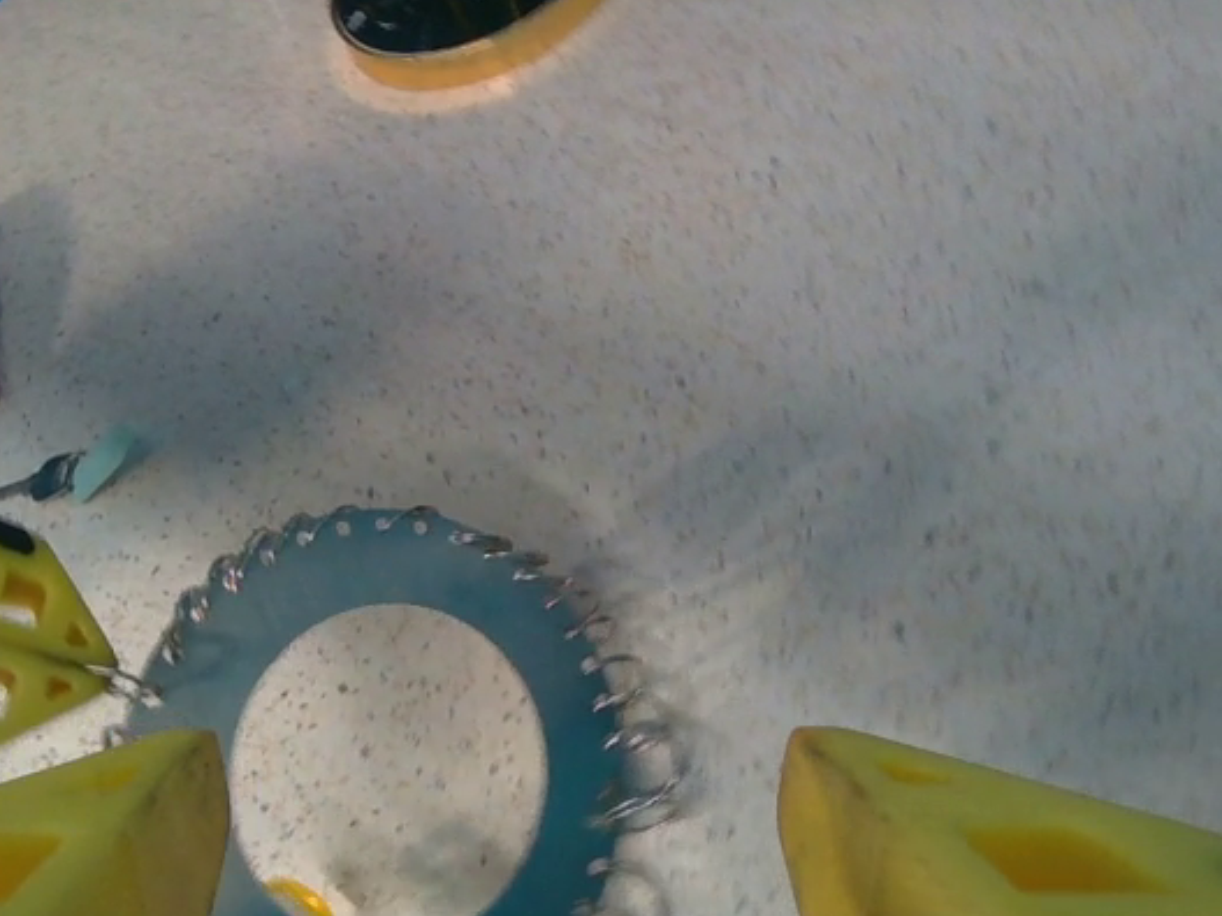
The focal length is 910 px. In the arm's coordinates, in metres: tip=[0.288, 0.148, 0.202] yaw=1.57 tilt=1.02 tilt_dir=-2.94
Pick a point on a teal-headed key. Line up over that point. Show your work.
Teal-headed key: at (79, 471)
Going straight down, the gripper lands at: (716, 896)
Gap right in the picture ≈ -0.256 m
Gap up in the picture ≈ 0.176 m
Picture right, in the arm's axes = (cos(yaw), sin(yaw)) = (cos(1.57), sin(1.57)) = (0.001, 1.000)
Picture up, in the arm's axes = (-sin(yaw), cos(yaw)) = (-1.000, 0.001)
Move = gap right × picture right + gap up × picture up = -0.256 × (0.001, 1.000) + 0.176 × (-1.000, 0.001) = (-0.176, -0.256) m
Goal = tip + move = (0.288, 0.148) + (-0.176, -0.256) = (0.112, -0.108) m
Distance to move = √((-0.176)² + (-0.256)²) = 0.311 m
Already lined up (within 0.02 m)? 0.311 ≥ 0.02, so no
